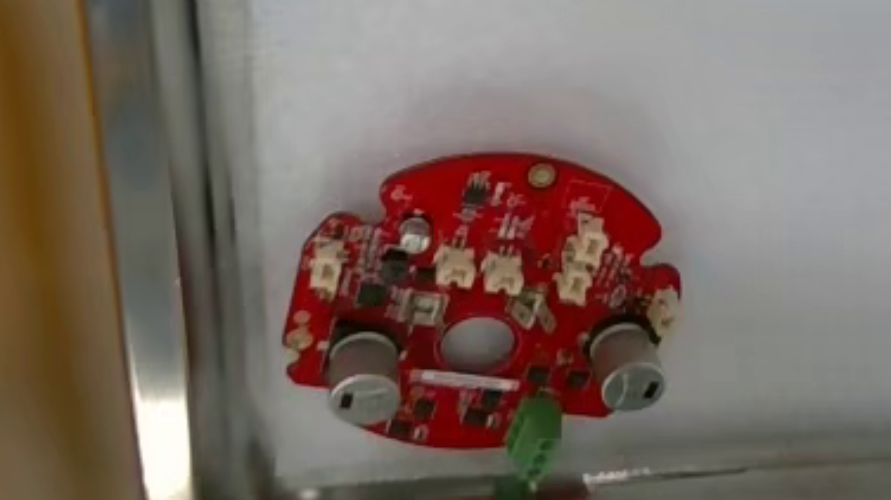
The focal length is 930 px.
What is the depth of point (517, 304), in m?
0.221
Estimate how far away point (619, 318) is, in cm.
23.0
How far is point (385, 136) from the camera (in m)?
0.209
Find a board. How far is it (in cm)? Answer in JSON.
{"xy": [477, 302], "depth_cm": 21.9}
